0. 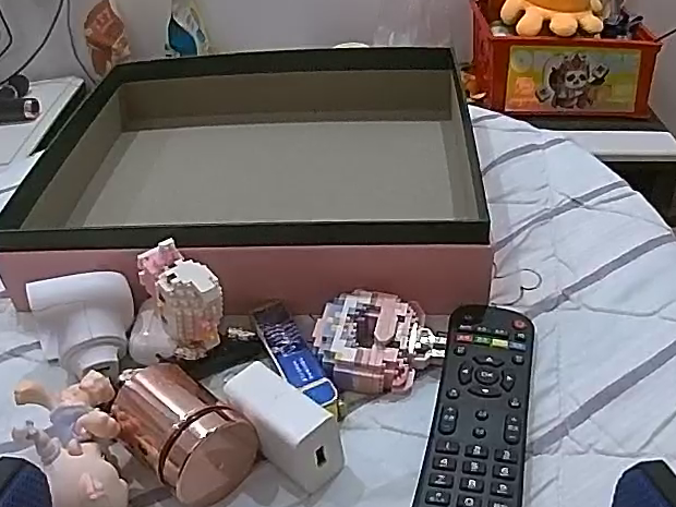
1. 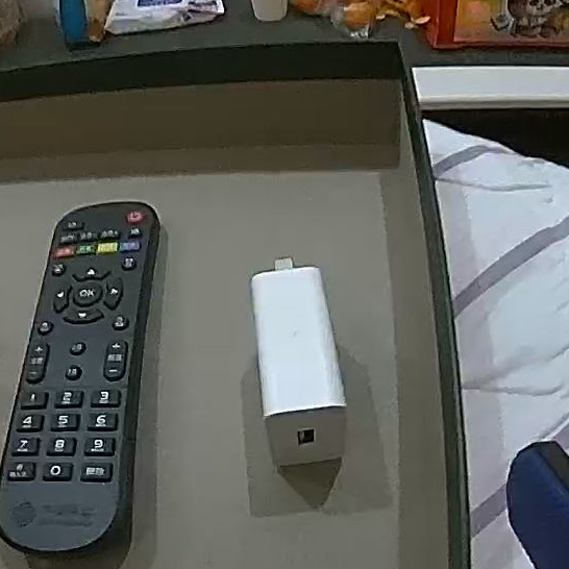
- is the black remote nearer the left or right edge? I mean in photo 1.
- Left.
